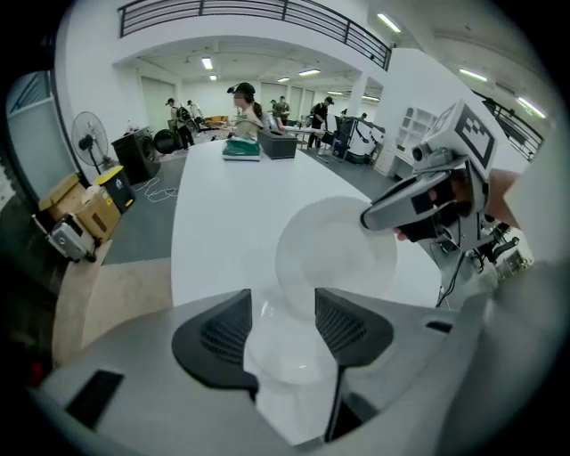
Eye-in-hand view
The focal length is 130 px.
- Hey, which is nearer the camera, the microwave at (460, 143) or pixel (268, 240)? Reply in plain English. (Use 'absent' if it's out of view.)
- absent
- At which pixel can you see a dark box, and how far away, in cm? (Use 'absent' if it's out of view.)
- (278, 145), 52cm
